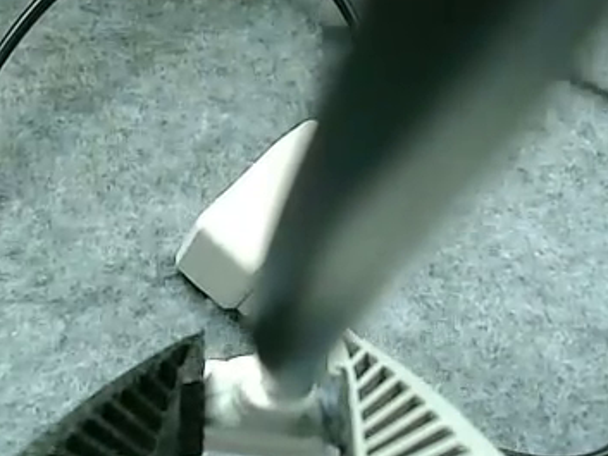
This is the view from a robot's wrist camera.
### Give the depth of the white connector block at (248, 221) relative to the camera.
187 mm.

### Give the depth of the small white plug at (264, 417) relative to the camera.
125 mm.

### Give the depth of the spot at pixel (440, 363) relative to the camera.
218 mm.

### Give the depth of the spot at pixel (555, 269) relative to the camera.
244 mm.

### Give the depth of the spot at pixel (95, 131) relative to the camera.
215 mm.

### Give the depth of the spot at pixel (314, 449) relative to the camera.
127 mm.

